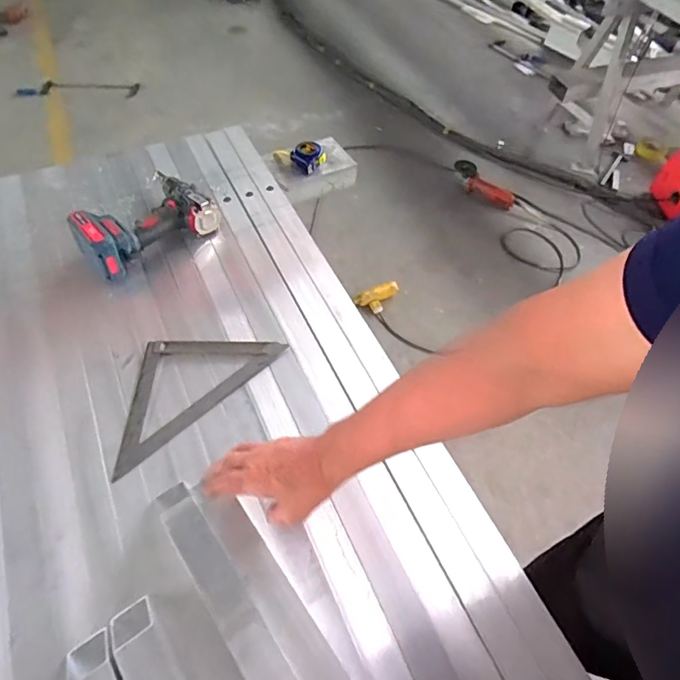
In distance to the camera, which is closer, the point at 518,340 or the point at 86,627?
the point at 518,340

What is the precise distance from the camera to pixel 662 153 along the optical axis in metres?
2.237

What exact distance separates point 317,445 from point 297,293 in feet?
1.231

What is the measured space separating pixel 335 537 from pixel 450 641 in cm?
16.1

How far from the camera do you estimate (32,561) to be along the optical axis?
546 mm

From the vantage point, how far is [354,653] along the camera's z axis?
497 millimetres

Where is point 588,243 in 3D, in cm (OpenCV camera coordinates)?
(94.6, -37.0, 185.2)

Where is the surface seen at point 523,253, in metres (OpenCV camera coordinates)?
(0.683, -0.323, 1.811)

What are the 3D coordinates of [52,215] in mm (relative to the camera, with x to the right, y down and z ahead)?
(-517, -224, 874)

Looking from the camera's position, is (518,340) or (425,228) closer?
(518,340)

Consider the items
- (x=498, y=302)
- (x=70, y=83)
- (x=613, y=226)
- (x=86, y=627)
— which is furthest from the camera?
(x=70, y=83)

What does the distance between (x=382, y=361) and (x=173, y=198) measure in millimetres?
459

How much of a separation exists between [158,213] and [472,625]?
750 millimetres

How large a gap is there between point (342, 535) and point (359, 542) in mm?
21

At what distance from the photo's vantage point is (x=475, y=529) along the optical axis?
586 mm

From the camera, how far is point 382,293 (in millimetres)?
1613

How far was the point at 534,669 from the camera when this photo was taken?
20.08 inches

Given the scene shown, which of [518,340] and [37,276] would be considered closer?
[518,340]

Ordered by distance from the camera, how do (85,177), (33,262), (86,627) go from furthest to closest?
(85,177) → (33,262) → (86,627)

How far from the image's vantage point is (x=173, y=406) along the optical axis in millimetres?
666

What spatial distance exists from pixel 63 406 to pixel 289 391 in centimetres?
30.5

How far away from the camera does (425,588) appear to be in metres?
0.547

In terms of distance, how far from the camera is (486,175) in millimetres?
1980
